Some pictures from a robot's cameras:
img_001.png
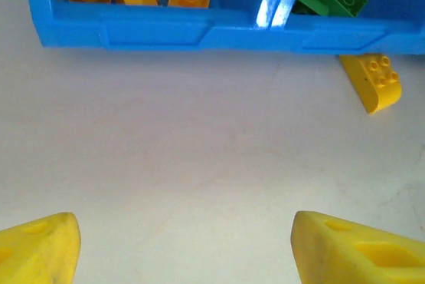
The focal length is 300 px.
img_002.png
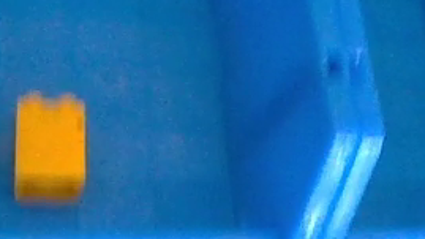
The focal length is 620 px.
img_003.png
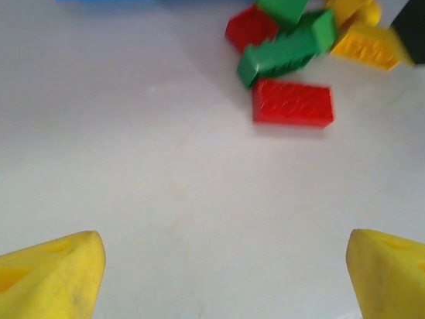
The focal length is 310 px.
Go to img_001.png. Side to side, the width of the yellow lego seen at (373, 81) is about 1.5 inches.
